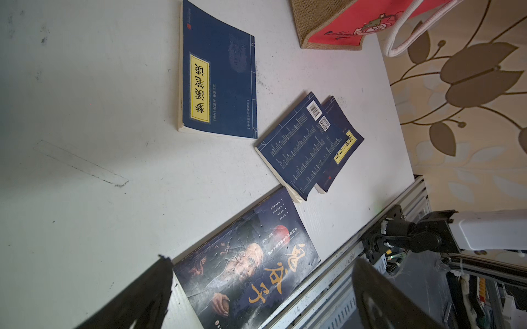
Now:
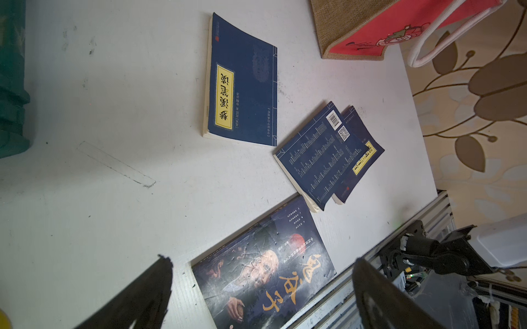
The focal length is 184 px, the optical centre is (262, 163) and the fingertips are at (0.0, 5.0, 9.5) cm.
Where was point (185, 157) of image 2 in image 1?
[160, 153]
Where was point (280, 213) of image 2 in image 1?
[264, 205]
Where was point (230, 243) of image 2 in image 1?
[213, 239]
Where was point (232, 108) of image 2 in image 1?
[209, 100]
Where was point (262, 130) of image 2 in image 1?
[241, 123]
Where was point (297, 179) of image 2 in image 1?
[279, 171]
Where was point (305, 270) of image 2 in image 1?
[290, 260]
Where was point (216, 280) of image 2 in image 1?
[199, 278]
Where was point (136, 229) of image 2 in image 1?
[109, 231]
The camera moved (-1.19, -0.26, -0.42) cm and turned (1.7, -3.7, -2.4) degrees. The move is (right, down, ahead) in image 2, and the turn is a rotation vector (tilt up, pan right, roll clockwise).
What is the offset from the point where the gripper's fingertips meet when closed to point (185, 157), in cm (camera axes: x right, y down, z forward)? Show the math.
Same point in image 1: (160, 153)
Lens distortion: small
With the camera's turn undone = (160, 153) rotated by (-1.7, 3.7, 2.4) degrees = (176, 155)
Parallax in x = 176 − 185 = -9 px, too small to triangulate
Depth by eye ≈ 26.9 cm
Right of the camera = (x − centre x) × depth / focal length = (185 − 262) × 26.9 / 184 = -11.3 cm
Down from the camera = (y − centre y) × depth / focal length = (157 − 163) × 26.9 / 184 = -0.9 cm
Offset = (right, down, depth) − fingertips = (-11.3, -0.9, 26.9) − (0.0, 5.0, 9.5) = (-11.3, -5.9, 17.4) cm
Would the fingertips close on that exact spot? no
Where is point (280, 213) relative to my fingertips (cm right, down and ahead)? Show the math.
Same point in image 1: (264, 205)
Lens distortion: small
With the camera's turn undone = (264, 205) rotated by (-1.7, 3.7, 2.4) degrees = (274, 211)
Parallax in x = 274 − 280 = -6 px, too small to triangulate
Depth by eye ≈ 31.5 cm
Right of the camera ≈ 3.1 cm
Down from the camera ≈ 8.0 cm
Offset = (right, down, depth) − fingertips = (3.1, 8.0, 31.5) − (0.0, 5.0, 9.5) = (3.1, 3.0, 22.0) cm
Would the fingertips close on that exact spot? no
